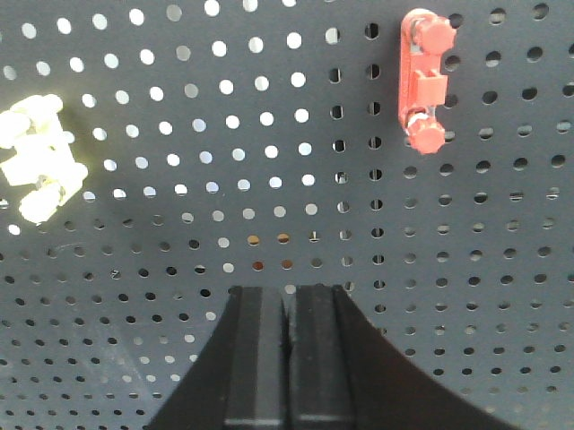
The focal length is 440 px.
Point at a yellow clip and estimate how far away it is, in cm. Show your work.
Pixel: (40, 157)
Endpoints: (19, 102), (57, 206)
Span in the image = √((57 - 19)² + (206 - 102)²) = 111 px
Physical span ≈ 4.9 cm
Depth = focal length · physical span / span in the image = 440 · 4.9 / 111 = 19.4 cm
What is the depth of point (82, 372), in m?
0.29
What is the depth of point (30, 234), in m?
0.25
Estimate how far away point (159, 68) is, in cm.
19.7
